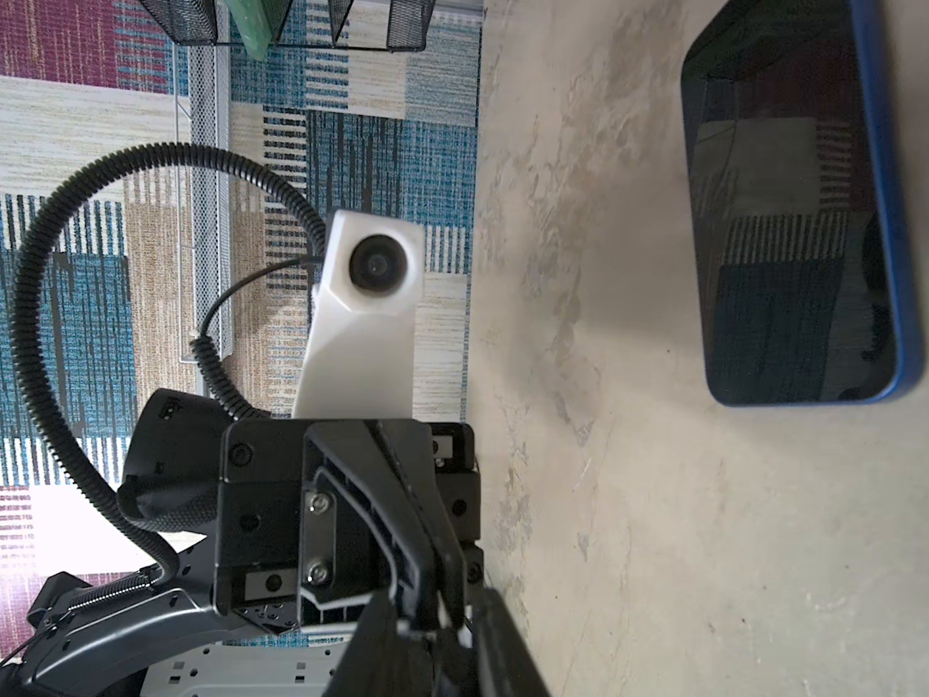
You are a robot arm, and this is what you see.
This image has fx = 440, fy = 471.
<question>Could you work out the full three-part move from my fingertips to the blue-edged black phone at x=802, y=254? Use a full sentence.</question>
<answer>The arm brings its fingertips to the blue-edged black phone by translating the gripper 12.5 cm right, 5.3 cm up and 9.0 cm forward.</answer>
